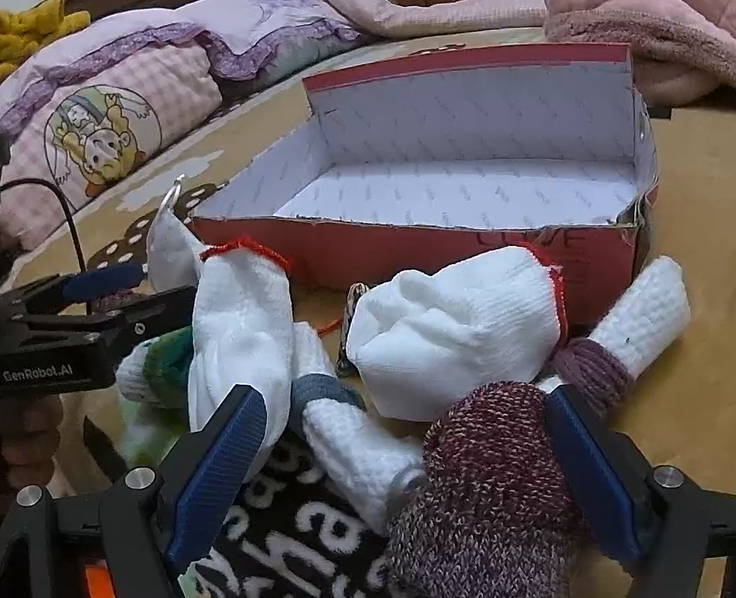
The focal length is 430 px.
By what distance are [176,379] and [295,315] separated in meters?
0.09

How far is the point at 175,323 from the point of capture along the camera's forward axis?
0.613 ft

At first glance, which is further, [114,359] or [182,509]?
[114,359]

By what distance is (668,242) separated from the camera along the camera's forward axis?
7.39 inches

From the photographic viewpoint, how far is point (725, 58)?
25.3 centimetres

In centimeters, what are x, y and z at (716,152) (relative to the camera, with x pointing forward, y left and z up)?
(23.3, -26.4, 10.9)

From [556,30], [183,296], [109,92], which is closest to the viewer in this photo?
[183,296]

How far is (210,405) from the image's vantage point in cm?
13.9

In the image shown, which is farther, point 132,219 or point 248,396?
point 132,219

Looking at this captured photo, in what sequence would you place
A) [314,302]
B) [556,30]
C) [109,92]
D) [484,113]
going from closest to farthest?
1. [314,302]
2. [484,113]
3. [556,30]
4. [109,92]

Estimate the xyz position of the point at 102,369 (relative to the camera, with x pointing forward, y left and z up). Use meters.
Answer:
(0.137, 0.100, -0.027)

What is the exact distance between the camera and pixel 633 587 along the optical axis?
0.05m

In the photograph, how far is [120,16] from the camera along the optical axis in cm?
72.5

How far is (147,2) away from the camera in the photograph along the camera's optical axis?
1198mm

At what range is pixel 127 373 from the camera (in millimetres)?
195

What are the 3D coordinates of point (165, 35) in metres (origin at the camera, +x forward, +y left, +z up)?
(0.750, 0.470, 0.576)

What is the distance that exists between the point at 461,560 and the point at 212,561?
0.11 meters

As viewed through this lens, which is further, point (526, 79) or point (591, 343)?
point (526, 79)

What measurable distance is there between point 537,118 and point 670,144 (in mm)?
119

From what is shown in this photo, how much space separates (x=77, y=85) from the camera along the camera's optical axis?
2.077ft

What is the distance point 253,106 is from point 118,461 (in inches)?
34.12

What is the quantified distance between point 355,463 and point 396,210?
19.9cm

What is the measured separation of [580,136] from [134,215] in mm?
549
